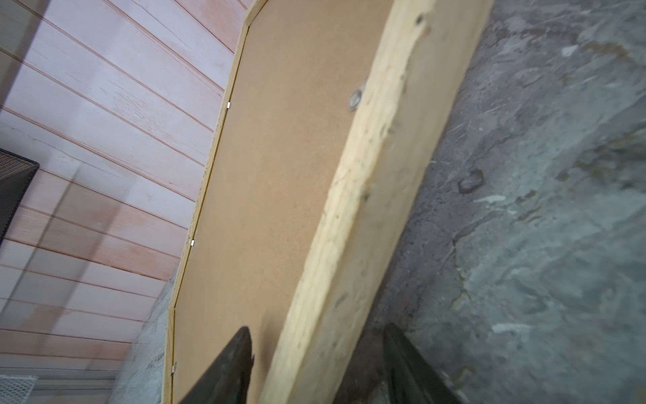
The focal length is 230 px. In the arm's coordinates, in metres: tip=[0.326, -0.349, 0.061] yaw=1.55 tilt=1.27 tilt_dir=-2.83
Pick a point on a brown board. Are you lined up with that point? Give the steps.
Brown board: pixel (310, 42)
Going straight down, the gripper lands at: (381, 351)
Offset right in the picture ≈ 0.038 m, ignoring height (the point only appears left of the landing spot because of the viewpoint)
Offset up in the picture ≈ 0.138 m
Picture right, in the arm's axes = (cos(yaw), sin(yaw)) = (cos(1.55), sin(1.55)) = (0.021, 1.000)
Picture up, in the arm's axes = (-sin(yaw), cos(yaw)) = (-1.000, 0.021)
Move = offset right · picture right + offset up · picture up = 0.038 · (0.021, 1.000) + 0.138 · (-1.000, 0.021) = (-0.137, 0.041) m
New position = tip + move = (0.326, -0.349) + (-0.137, 0.041) = (0.189, -0.308) m
Distance to move = √((-0.137)² + 0.041²) = 0.143 m
Lined up (within 0.02 m)? 0.143 ≥ 0.02, so no
